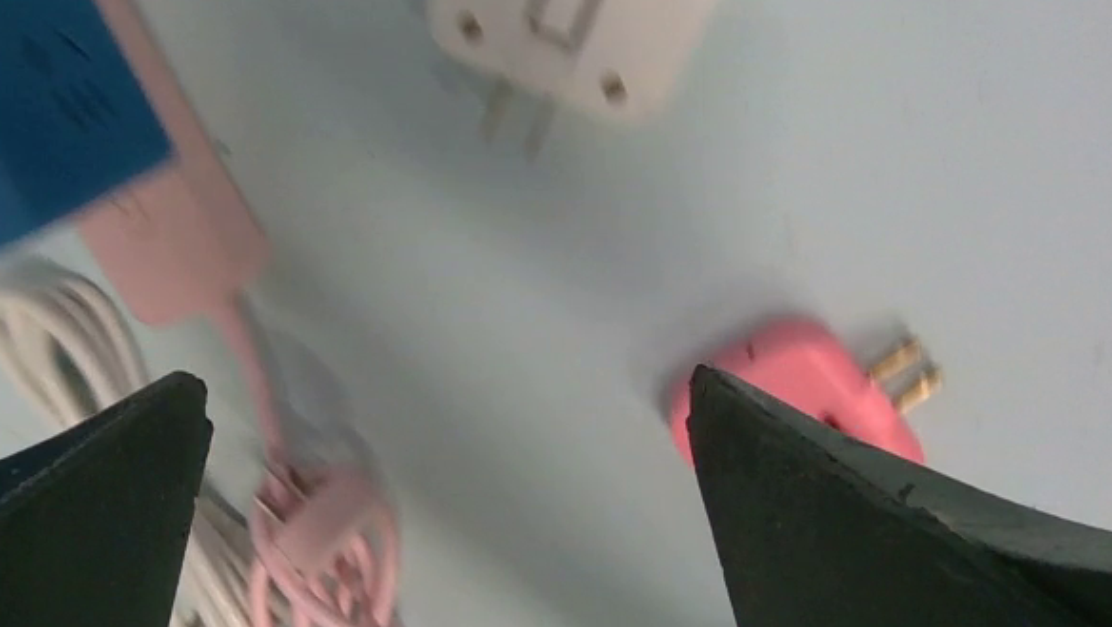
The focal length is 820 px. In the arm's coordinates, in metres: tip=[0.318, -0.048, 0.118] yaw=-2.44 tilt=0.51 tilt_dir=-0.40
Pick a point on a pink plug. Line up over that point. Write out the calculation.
Pink plug: at (794, 363)
Spot straight below the gripper: (539, 205)
Error right in the image ≈ 0.076 m
Error up in the image ≈ -0.035 m
Image right, in the arm's axes = (cos(yaw), sin(yaw)) = (cos(-2.44), sin(-2.44)) = (-0.764, -0.645)
Image up, in the arm's axes = (-sin(yaw), cos(yaw)) = (0.645, -0.764)
Move = error right * image right + error up * image up = 0.076 * (-0.764, -0.645) + (-0.035) * (0.645, -0.764) = (-0.081, -0.022) m
Target = tip + move = (0.318, -0.048) + (-0.081, -0.022) = (0.237, -0.070) m
Length of the move = sqrt((-0.081)^2 + (-0.022)^2) = 0.084 m
Lined up before moving (within 0.02 m)? 0.084 >= 0.02, so no
